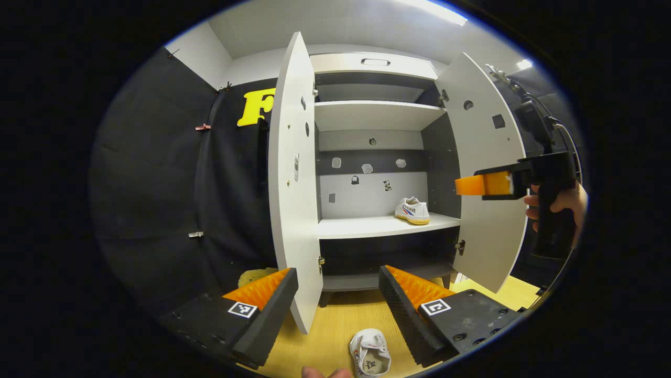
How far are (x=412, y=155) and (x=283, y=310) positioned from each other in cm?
80.1

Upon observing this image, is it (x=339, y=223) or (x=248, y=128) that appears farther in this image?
(x=248, y=128)

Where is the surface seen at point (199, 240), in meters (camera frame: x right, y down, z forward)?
(-0.792, 0.334, 0.697)

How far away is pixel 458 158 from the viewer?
0.433 metres

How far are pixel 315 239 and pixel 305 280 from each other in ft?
0.459

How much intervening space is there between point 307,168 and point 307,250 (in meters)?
0.203

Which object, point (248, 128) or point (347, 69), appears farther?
point (248, 128)

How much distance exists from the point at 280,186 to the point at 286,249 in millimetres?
99

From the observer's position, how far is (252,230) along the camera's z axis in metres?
0.840

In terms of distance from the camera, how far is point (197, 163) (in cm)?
73.9

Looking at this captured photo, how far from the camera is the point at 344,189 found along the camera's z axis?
0.727 metres

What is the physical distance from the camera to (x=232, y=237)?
0.825 metres

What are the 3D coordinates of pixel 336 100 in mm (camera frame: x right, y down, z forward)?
(8, -495, 710)

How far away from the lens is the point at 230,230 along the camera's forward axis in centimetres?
82.3

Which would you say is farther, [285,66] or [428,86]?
[428,86]

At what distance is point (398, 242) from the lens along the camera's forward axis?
0.668 metres

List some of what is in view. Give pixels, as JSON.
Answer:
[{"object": "wooden floor", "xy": [335, 320]}]

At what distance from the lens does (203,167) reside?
0.761 meters
